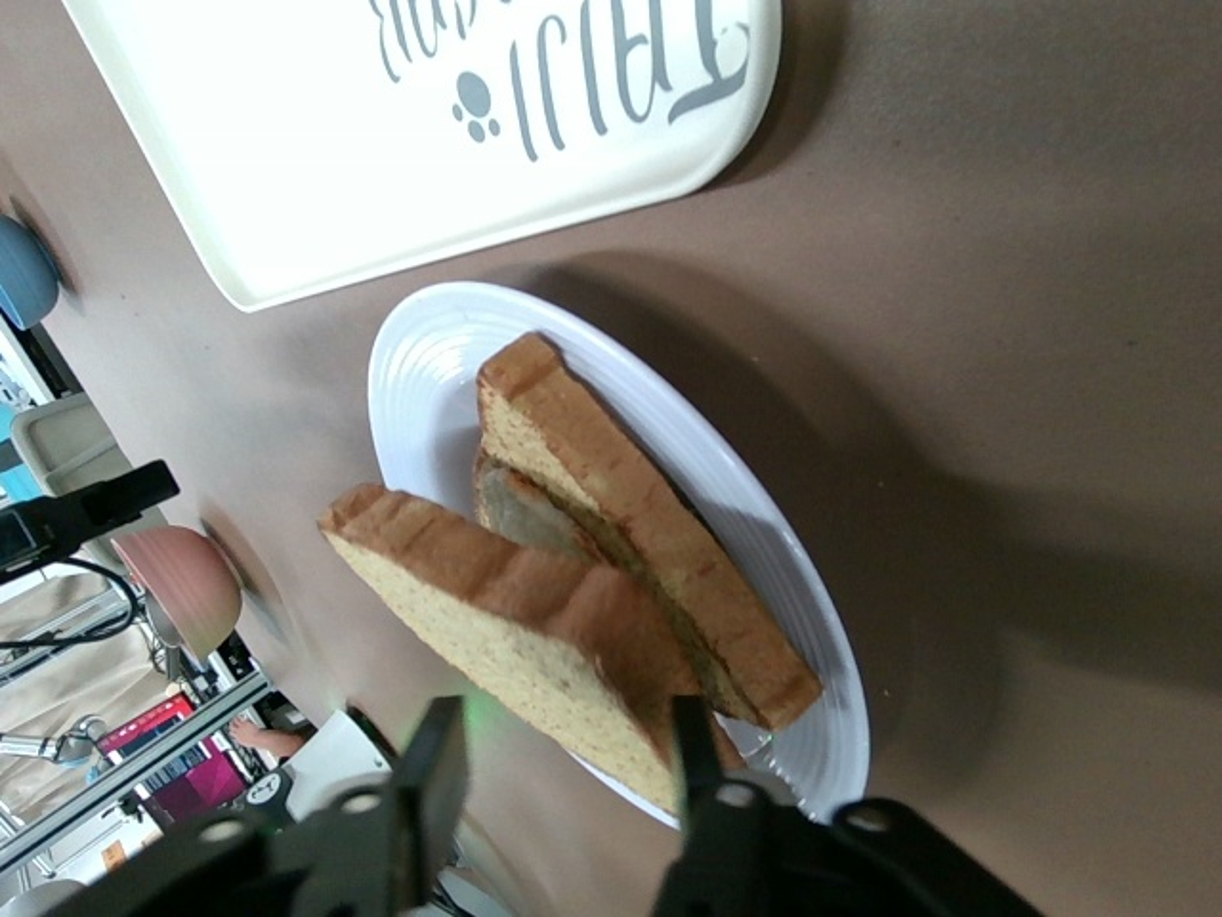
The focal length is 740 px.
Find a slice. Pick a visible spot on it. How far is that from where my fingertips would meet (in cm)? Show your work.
Where the fingertips would meet: pixel (566, 730), depth ≈ 16.4 cm
Slice: pixel (545, 425), depth ≈ 18.2 cm
Ahead = object depth − fingertip depth = 18.2 − 16.4 = 1.8 cm
Right of the fingertips ≈ -0.6 cm
Down from the fingertips ≈ -6.9 cm
Distance = √(ahead² + right² + down²) = √(1.8² + (-0.6)² + (-6.9)²) = 7.2 cm
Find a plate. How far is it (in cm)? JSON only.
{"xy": [434, 342], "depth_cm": 23.3}
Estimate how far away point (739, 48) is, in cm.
14.7
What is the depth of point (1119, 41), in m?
0.11
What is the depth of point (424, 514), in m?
0.21
